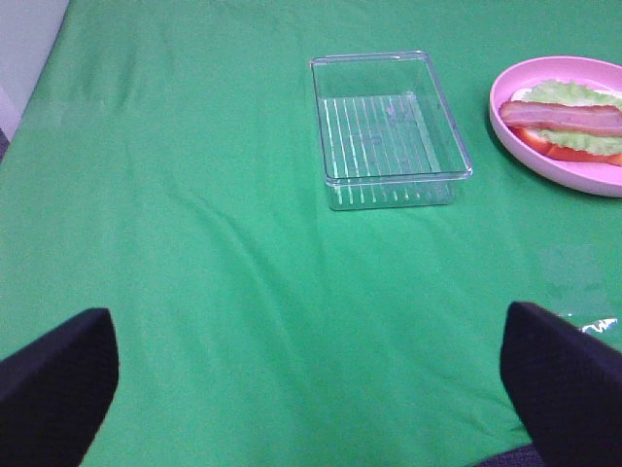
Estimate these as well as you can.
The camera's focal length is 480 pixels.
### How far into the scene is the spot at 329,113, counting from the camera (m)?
0.553

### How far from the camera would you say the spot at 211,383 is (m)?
0.358

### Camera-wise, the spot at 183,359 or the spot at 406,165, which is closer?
spot at 183,359

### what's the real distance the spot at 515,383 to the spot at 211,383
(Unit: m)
0.285

